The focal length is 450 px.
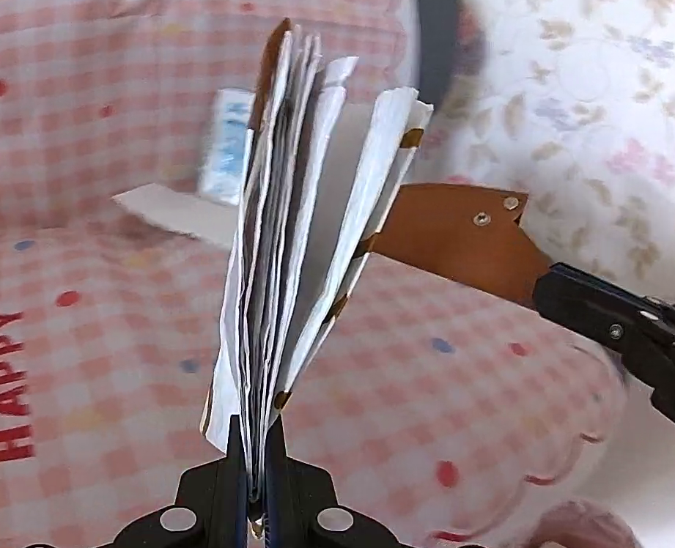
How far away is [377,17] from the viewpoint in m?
0.443

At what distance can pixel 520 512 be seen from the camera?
0.227 metres

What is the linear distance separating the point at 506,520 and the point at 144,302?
25.3cm

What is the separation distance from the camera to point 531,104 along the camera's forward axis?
2.145 feet

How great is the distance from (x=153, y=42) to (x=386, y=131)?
1.053 feet

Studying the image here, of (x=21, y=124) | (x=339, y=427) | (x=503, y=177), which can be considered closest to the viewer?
(x=339, y=427)

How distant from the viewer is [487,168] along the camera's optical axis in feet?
2.438

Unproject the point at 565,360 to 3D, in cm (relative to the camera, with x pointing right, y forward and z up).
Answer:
(19.2, 33.6, -6.5)

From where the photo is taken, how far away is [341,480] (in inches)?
7.62

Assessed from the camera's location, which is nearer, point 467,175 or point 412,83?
point 412,83

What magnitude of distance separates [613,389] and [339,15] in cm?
43.6

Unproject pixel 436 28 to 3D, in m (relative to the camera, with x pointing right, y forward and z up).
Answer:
(0.134, 0.492, 0.302)

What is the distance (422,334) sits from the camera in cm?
31.1

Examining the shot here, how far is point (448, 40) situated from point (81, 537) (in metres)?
0.602

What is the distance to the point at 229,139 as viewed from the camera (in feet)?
1.242

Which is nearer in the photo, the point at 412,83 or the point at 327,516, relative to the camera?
the point at 327,516

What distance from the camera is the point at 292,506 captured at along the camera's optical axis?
7.8cm

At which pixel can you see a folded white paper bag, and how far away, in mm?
(291, 228), 91 mm
